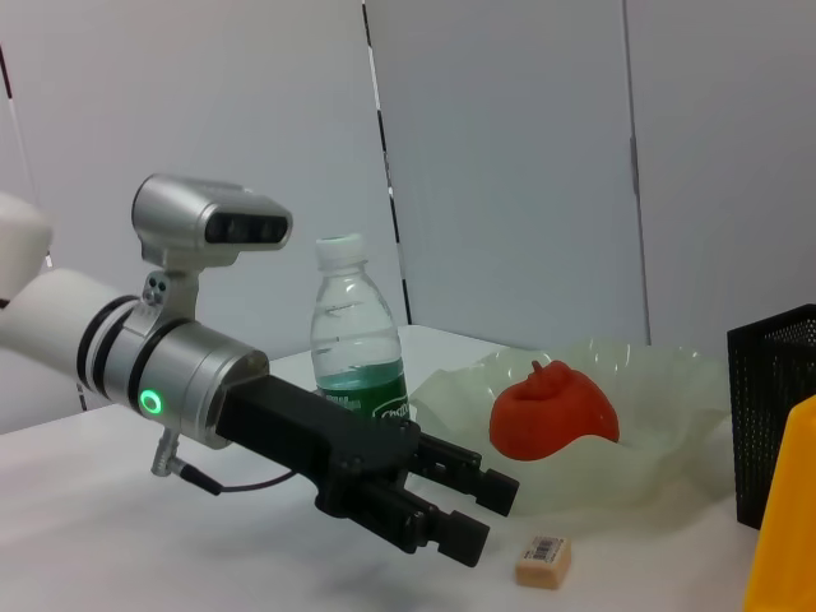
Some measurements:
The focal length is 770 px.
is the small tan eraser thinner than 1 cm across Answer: No.
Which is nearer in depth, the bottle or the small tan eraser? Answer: Checking the bottle against the small tan eraser, the one with less depth is the small tan eraser.
